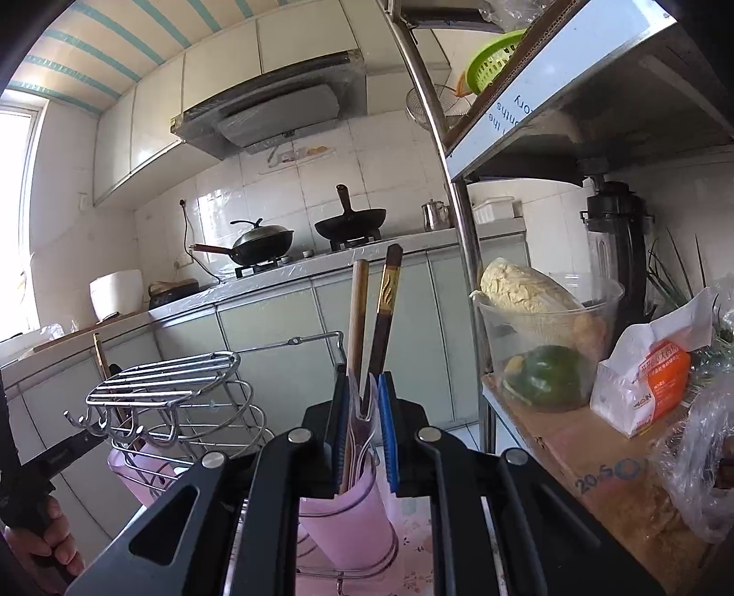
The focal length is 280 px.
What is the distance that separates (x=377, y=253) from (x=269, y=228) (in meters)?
0.580

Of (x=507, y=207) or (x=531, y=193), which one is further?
(x=507, y=207)

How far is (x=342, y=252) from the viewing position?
911 millimetres

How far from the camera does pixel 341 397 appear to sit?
0.101m

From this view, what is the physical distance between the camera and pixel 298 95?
99.2cm

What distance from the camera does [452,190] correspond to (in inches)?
17.11

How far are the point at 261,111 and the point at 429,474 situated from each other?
58.04 inches

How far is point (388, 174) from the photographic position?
138.4 cm

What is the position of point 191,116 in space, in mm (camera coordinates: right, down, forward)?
(-771, -868, 854)

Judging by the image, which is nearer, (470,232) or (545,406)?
(545,406)

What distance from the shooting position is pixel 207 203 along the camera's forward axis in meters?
1.436

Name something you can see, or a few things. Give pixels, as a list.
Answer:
- cardboard-topped shelf (596, 440)
- blender (616, 247)
- white packet (651, 380)

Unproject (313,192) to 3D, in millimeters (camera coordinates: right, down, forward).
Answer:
(-276, -643, 1419)

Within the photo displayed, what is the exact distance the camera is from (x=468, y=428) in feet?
3.377

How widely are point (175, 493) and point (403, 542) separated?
26.9 cm

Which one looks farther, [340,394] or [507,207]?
[507,207]

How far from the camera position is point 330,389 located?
1.017 metres

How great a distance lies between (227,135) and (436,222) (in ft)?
3.788
